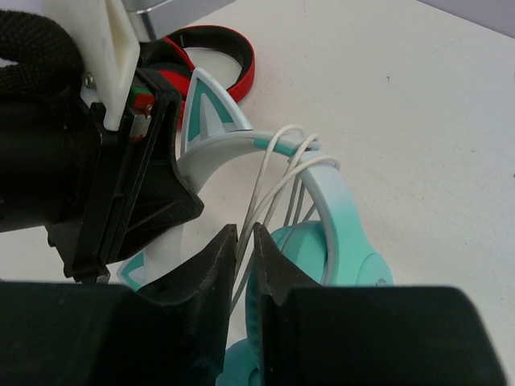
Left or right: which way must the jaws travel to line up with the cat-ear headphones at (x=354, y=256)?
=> right
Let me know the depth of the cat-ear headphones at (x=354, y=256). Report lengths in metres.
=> about 0.141 m
